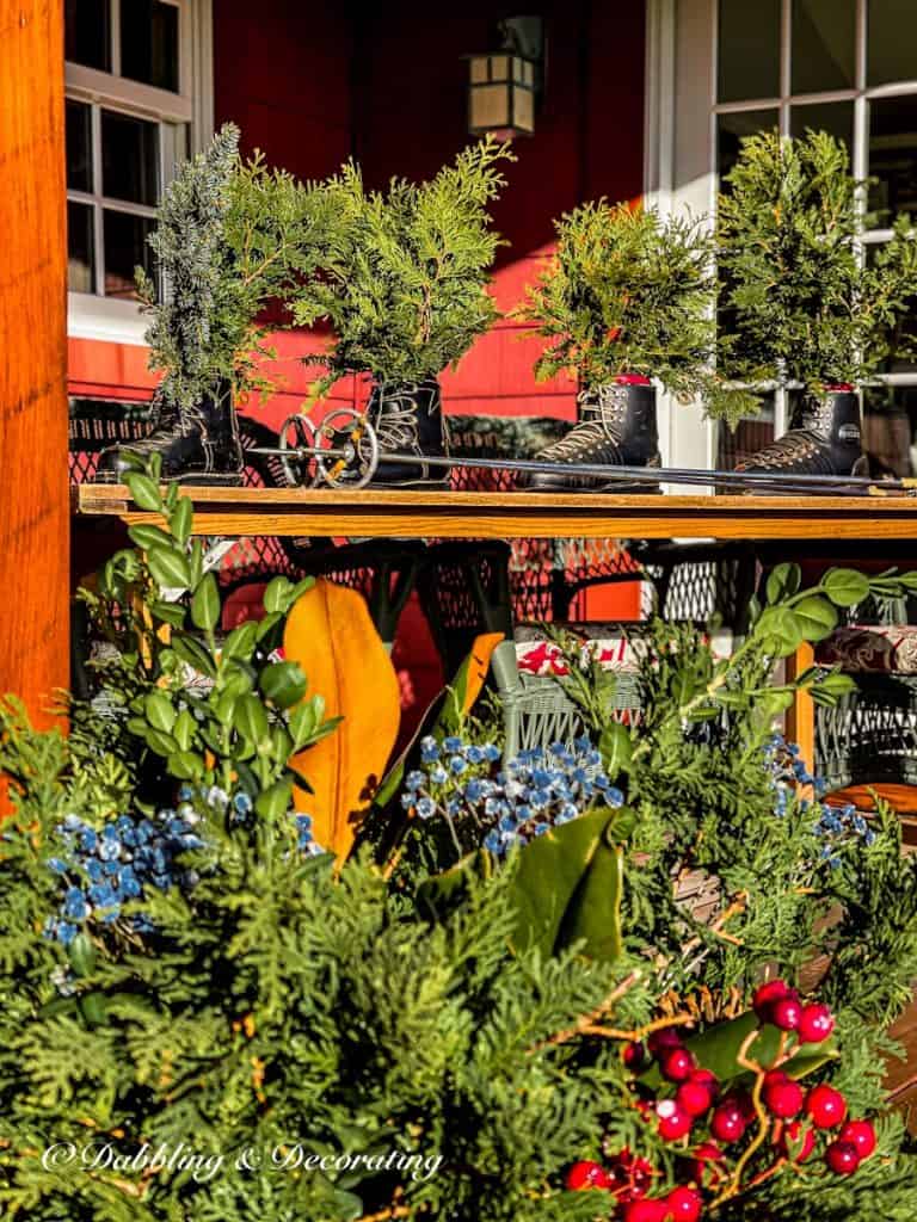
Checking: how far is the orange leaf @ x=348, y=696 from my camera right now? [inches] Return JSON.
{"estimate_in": 62.8}
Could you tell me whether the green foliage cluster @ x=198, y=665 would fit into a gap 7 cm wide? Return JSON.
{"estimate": false}
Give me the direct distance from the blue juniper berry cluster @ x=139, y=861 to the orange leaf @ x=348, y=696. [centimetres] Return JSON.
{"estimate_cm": 20.5}
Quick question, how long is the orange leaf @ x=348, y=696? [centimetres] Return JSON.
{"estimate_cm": 17.3}
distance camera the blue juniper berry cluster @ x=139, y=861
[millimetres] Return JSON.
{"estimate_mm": 1454}
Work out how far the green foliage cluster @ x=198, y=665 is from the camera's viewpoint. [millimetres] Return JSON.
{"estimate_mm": 1488}
